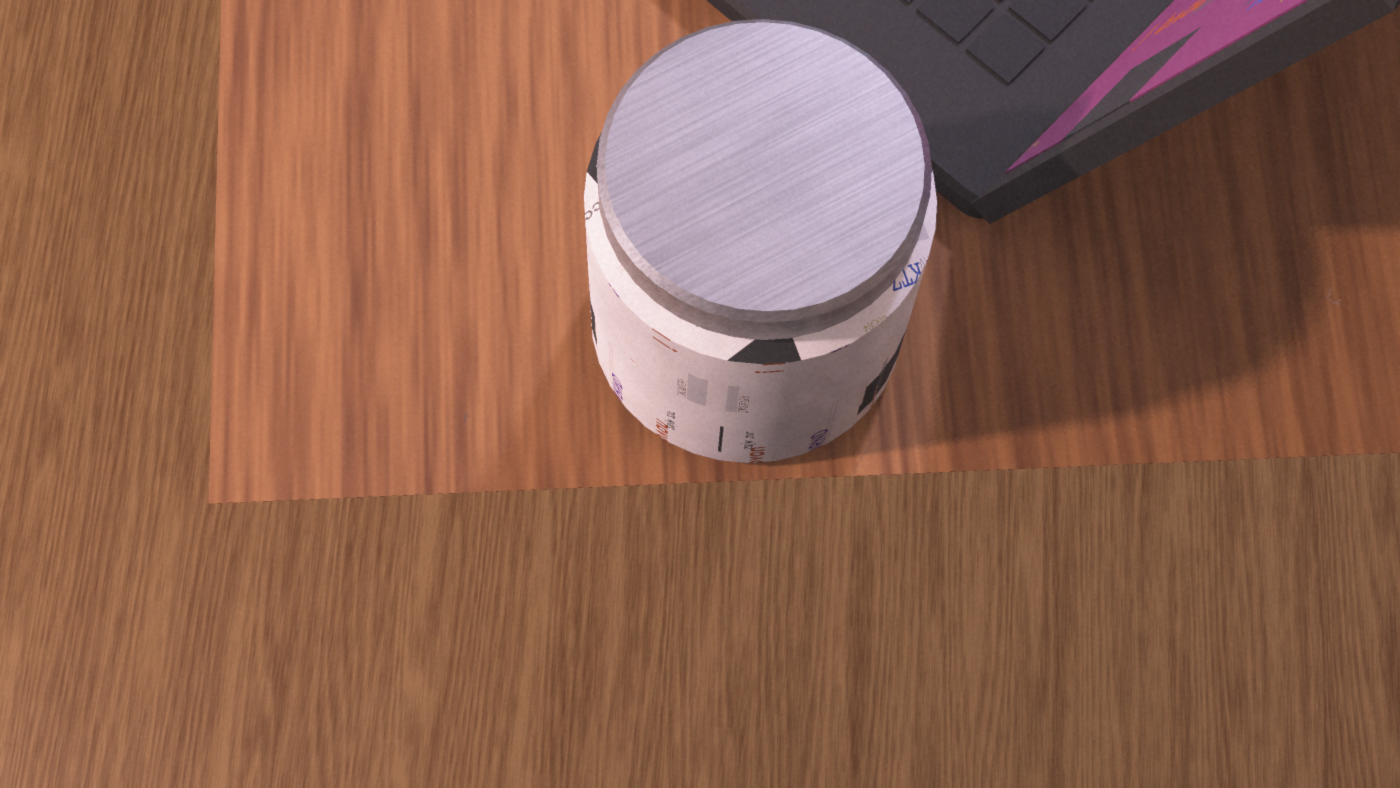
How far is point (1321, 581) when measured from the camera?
4.949 feet

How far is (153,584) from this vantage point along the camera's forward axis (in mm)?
1488

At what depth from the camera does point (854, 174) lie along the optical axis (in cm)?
51.7

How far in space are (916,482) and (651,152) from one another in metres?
1.03

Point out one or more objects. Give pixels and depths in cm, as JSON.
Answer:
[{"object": "jar", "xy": [756, 238], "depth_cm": 51.0}]

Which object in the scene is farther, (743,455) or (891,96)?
(743,455)

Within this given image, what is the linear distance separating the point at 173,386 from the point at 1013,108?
1025 millimetres

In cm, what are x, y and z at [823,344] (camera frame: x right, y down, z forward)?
(2.9, -1.2, 52.1)

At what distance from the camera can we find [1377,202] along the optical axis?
629 mm

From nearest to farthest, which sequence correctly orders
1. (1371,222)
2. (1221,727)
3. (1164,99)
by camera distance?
(1164,99) < (1371,222) < (1221,727)

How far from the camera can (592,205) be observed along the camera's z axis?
1.746ft

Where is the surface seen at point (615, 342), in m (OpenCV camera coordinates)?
(-0.022, -0.013, 0.560)

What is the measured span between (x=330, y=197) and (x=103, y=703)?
0.92m

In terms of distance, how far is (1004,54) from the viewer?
2.061ft

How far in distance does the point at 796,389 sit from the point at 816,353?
0.02 metres

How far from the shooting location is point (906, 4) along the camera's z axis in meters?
0.63

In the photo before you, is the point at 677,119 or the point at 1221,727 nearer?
the point at 677,119

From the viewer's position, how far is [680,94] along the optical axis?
523 mm
